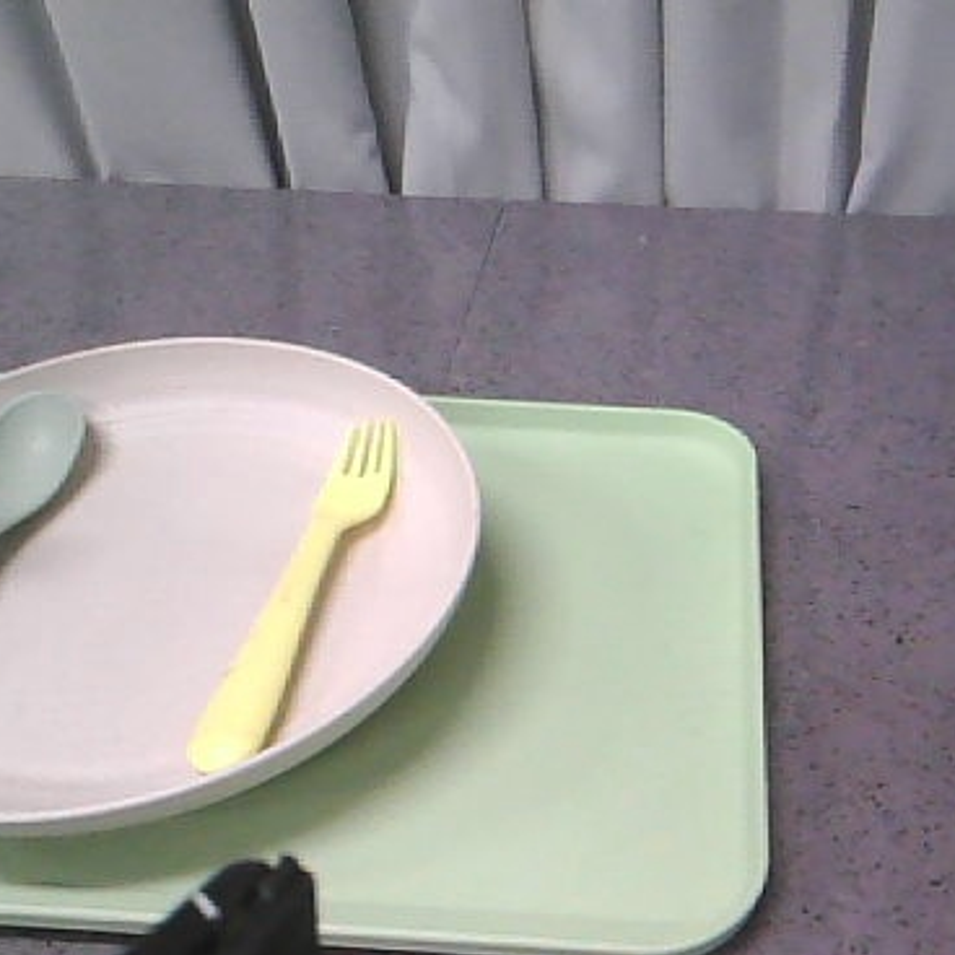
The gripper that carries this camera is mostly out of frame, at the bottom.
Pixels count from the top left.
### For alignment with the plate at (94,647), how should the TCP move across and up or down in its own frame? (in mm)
left 178 millimetres, then down 96 millimetres

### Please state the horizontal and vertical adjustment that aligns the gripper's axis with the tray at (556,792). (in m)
left 0.022 metres, then down 0.119 metres

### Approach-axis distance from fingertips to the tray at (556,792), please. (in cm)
around 23.9 centimetres

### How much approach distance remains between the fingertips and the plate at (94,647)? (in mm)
around 295 millimetres

